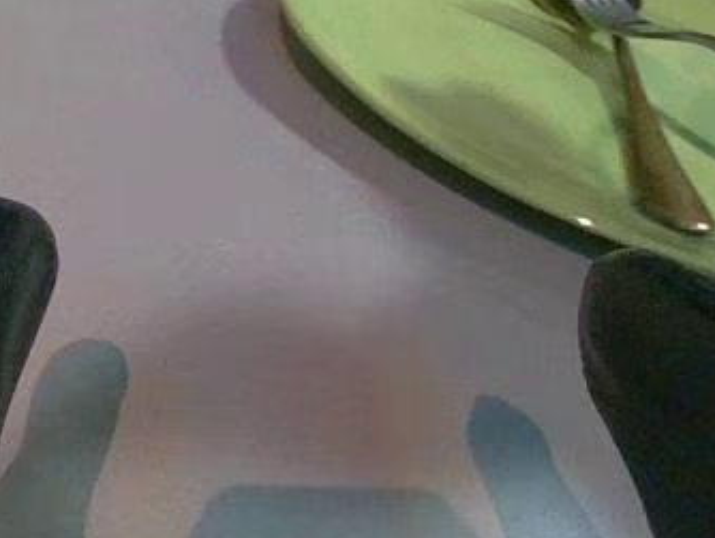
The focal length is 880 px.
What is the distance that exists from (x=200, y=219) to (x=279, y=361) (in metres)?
0.04

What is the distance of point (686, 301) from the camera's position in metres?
0.09

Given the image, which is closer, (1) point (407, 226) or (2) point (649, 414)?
(2) point (649, 414)

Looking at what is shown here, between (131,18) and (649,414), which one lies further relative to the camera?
(131,18)

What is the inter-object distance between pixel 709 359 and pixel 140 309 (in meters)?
0.11

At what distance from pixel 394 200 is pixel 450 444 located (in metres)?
0.07

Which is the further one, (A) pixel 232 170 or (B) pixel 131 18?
(B) pixel 131 18

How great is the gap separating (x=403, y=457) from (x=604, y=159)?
0.427 ft

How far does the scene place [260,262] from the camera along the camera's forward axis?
18.9cm

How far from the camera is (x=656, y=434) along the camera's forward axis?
92 mm

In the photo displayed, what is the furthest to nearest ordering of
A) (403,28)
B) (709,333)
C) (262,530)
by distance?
(403,28) > (262,530) > (709,333)

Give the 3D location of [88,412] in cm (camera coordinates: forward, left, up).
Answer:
(14.7, 4.6, -2.5)

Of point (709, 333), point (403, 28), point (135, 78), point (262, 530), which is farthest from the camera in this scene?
point (403, 28)

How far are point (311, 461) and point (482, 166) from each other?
100 mm

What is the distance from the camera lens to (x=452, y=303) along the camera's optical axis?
0.20 metres

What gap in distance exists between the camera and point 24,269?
8.8cm

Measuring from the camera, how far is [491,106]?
262 millimetres

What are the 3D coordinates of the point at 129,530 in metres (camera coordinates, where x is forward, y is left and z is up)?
(0.134, 0.035, -0.040)

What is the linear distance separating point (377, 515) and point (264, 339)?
0.134 ft

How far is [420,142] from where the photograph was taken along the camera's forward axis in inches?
8.91

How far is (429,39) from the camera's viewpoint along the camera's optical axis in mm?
283

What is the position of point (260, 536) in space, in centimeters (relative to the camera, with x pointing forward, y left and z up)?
(13.9, 1.5, -4.2)

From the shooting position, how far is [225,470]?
0.15 metres
